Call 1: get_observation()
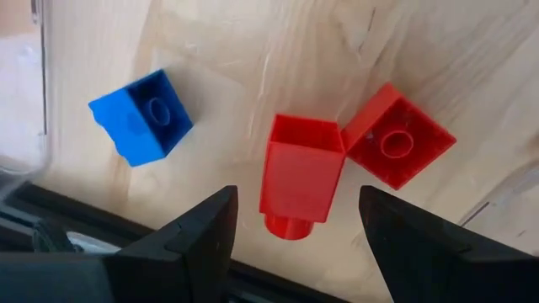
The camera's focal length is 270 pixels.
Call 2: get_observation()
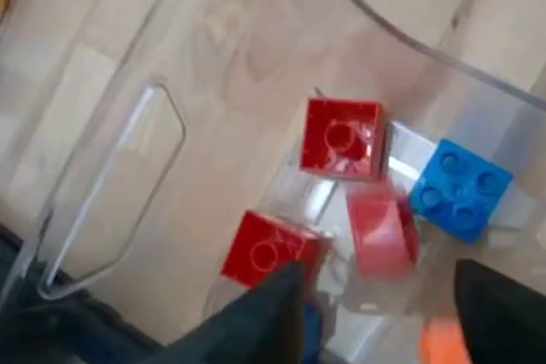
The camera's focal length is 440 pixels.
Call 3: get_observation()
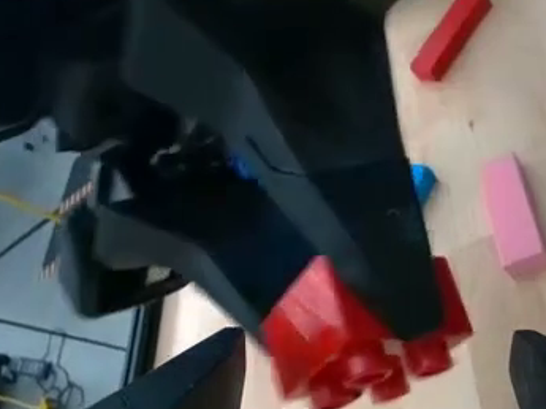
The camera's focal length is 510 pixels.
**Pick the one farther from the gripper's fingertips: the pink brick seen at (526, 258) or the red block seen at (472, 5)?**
red block

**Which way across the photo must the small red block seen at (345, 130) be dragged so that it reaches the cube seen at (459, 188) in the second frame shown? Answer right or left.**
right

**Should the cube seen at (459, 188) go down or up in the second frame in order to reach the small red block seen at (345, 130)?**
up

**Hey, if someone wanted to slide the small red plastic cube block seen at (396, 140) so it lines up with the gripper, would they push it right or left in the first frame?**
left

